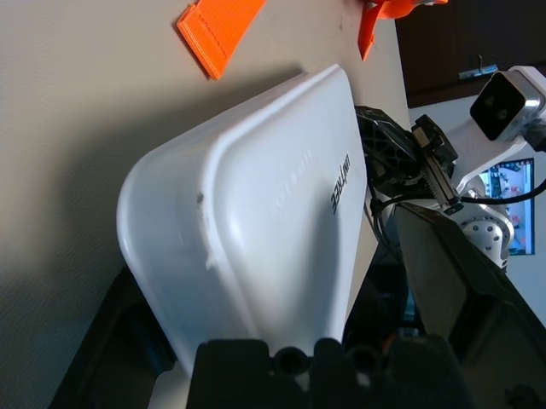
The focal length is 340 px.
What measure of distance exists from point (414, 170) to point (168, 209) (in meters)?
0.274

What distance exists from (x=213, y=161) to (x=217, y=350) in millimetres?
38

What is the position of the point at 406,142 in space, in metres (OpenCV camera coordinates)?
(0.116, -0.055, 0.292)

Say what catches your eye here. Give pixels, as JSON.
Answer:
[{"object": "pencil case", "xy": [256, 222]}]

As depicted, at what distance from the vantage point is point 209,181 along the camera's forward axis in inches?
2.77

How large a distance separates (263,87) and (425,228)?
121mm

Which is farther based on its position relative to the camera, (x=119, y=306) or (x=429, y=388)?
(x=119, y=306)

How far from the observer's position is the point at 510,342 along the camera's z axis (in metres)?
0.068

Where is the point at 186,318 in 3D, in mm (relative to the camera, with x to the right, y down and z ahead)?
(-20, 27, 79)

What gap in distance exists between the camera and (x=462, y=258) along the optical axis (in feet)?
0.270

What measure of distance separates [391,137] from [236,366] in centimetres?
25.8

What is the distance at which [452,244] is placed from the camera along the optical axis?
0.087 meters

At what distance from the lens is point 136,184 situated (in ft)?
0.251

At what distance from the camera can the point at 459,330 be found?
78 millimetres

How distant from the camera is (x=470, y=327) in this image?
2.99 inches

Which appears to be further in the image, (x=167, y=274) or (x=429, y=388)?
(x=167, y=274)

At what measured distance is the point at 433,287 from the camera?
90 mm
